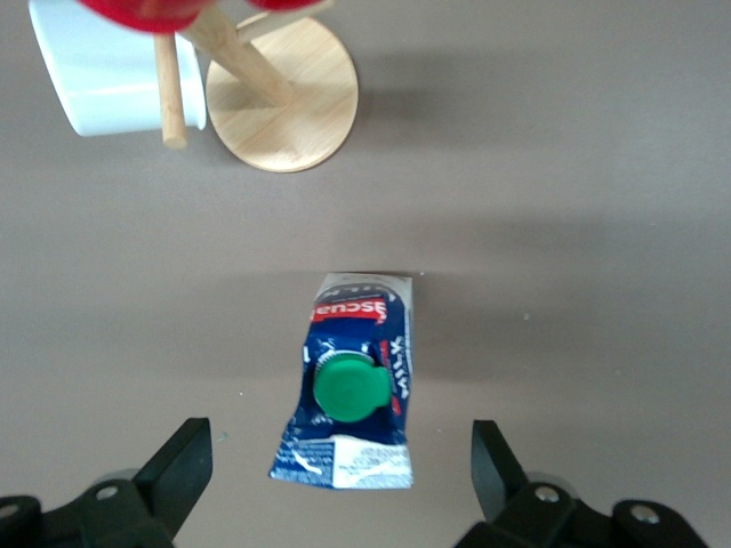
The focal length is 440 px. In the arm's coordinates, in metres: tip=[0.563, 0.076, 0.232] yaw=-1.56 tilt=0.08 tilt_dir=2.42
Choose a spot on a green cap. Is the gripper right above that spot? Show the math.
Green cap: pixel (351, 385)
Spot straight below the gripper: (352, 398)
Error right in the image: about -0.001 m
Error up in the image: about 0.007 m
Image right, in the arm's axes = (cos(yaw), sin(yaw)) = (cos(-1.56), sin(-1.56)) = (0.011, -1.000)
Image up, in the arm's axes = (-sin(yaw), cos(yaw)) = (1.000, 0.011)
Move = error right * image right + error up * image up = -0.001 * (0.011, -1.000) + 0.007 * (1.000, 0.011) = (0.007, 0.001) m
Goal = tip + move = (0.563, 0.076) + (0.007, 0.001) = (0.570, 0.077) m
Length of the move = sqrt(0.007^2 + 0.001^2) = 0.007 m
Lined up (within 0.02 m)? 0.007 < 0.02, so yes
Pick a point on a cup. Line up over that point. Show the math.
Cup: pixel (99, 62)
Spot straight below the gripper: (352, 398)
Error right in the image: about -0.119 m
Error up in the image: about 0.159 m
Image right, in the arm's axes = (cos(yaw), sin(yaw)) = (cos(-1.56), sin(-1.56)) = (0.011, -1.000)
Image up, in the arm's axes = (-sin(yaw), cos(yaw)) = (1.000, 0.011)
Move = error right * image right + error up * image up = -0.119 * (0.011, -1.000) + 0.159 * (1.000, 0.011) = (0.158, 0.121) m
Goal = tip + move = (0.563, 0.076) + (0.158, 0.121) = (0.721, 0.197) m
Length of the move = sqrt(0.158^2 + 0.121^2) = 0.199 m
Lined up before the move (within 0.02 m)? 0.199 >= 0.02, so no
